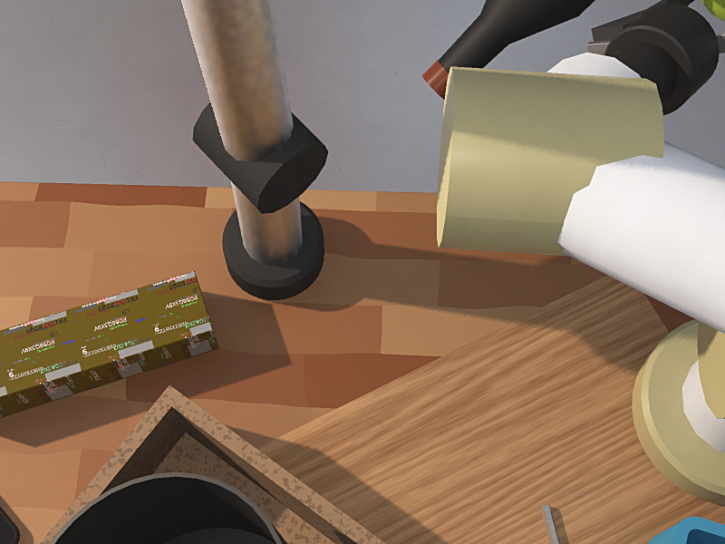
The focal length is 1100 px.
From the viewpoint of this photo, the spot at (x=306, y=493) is 714 millimeters away.
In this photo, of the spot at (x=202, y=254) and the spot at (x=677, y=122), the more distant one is the spot at (x=677, y=122).
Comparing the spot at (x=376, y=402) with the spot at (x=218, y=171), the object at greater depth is the spot at (x=218, y=171).
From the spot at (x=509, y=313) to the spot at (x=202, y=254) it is 243 millimeters.
